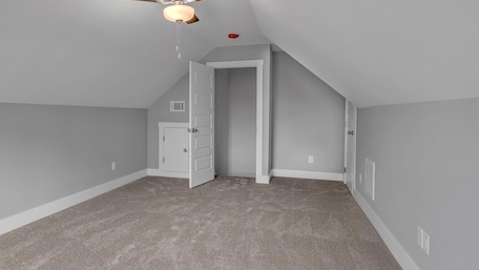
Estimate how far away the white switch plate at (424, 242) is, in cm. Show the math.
Edge pixels: (418, 226), (428, 254)
Physical span ~ 19.2 cm
Apparent span = sqrt((428 - 418)**2 + (254 - 226)**2) = 30 px
Focal length ~ 320 px
Distance = focal length * physical span / apparent span = 320 * 19.2 / 30 = 204.8 cm
